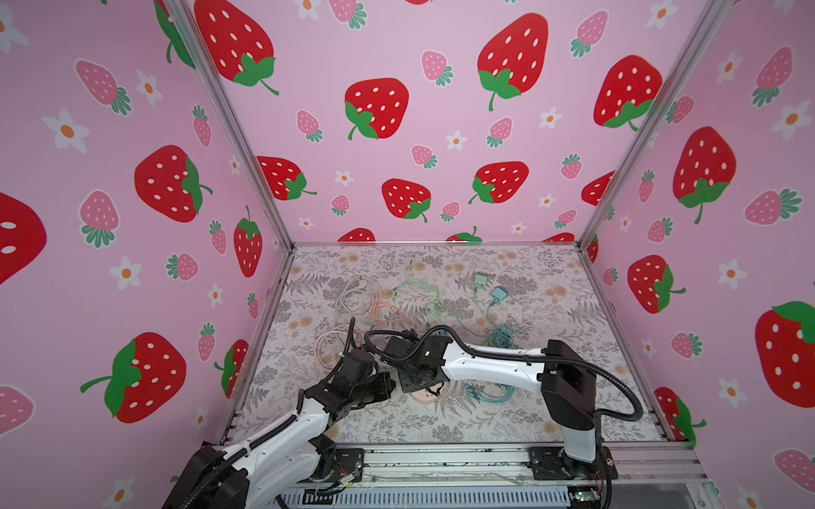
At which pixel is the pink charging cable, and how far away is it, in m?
(375, 311), 1.018 m
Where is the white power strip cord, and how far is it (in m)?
(358, 295), 1.092 m
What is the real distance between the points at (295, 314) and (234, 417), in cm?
33.3
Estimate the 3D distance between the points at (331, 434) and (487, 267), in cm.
75.1
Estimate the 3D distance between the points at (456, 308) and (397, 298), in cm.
20.6
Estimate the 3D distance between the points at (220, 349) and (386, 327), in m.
0.485
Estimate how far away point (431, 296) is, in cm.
108.1
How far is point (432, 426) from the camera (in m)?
0.817
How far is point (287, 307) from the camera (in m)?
1.054
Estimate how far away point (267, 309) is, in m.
1.105
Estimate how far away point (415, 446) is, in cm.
79.3
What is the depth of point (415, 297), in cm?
108.7
